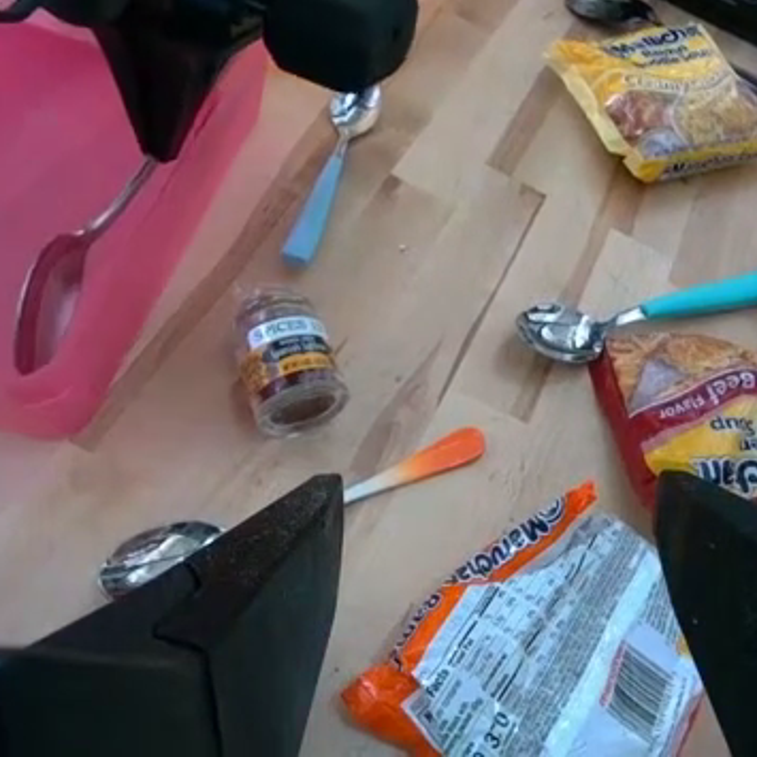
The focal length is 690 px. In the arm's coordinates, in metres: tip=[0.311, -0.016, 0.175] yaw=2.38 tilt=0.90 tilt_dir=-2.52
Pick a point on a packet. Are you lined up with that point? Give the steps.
Packet: pixel (540, 664)
Going straight down, the gripper lands at: (352, 666)
Error right in the image ≈ 0.063 m
Error up in the image ≈ -0.002 m
Image right, in the arm's axes = (cos(yaw), sin(yaw)) = (cos(2.38), sin(2.38)) = (-0.724, 0.690)
Image up, in the arm's axes = (-sin(yaw), cos(yaw)) = (-0.690, -0.724)
Move = error right × image right + error up × image up = 0.063 × (-0.724, 0.690) + (-0.002) × (-0.690, -0.724) = (-0.044, 0.045) m
Goal = tip + move = (0.311, -0.016) + (-0.044, 0.045) = (0.267, 0.029) m
Distance to move = √((-0.044)² + 0.045²) = 0.063 m
Lined up (within 0.02 m)? 0.063 ≥ 0.02, so no
